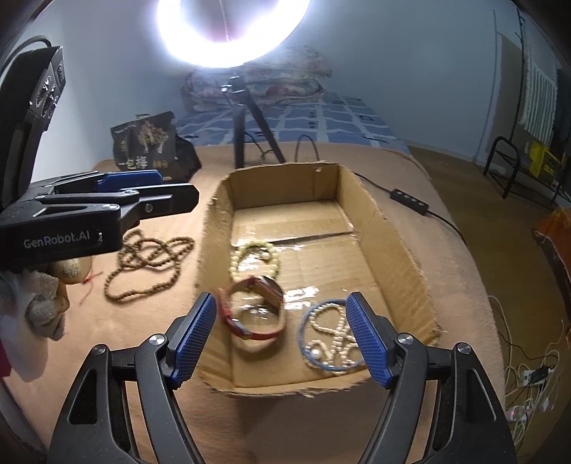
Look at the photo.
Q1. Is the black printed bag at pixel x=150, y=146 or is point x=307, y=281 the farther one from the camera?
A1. the black printed bag at pixel x=150, y=146

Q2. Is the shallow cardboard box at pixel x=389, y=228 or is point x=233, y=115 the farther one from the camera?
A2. point x=233, y=115

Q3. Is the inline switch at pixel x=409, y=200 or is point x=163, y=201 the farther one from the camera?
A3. the inline switch at pixel x=409, y=200

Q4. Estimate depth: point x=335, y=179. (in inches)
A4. about 11.8 inches

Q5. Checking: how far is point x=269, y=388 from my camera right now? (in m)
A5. about 0.146 meters

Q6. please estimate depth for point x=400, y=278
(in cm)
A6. about 17.7 centimeters

